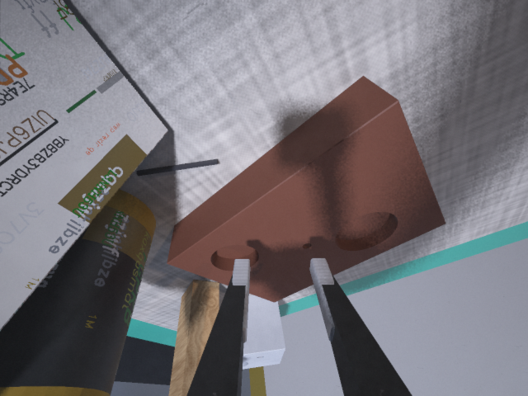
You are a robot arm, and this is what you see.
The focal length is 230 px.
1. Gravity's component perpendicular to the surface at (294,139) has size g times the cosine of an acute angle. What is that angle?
90 deg
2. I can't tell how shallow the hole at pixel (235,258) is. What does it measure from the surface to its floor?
1.0 centimeters
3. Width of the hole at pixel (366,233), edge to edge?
4.0 centimeters
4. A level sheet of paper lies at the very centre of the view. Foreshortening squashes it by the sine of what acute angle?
45 deg
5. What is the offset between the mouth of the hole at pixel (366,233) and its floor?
0.9 centimeters
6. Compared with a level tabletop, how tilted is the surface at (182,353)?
89 deg
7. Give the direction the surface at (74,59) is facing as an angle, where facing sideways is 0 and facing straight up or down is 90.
25 deg
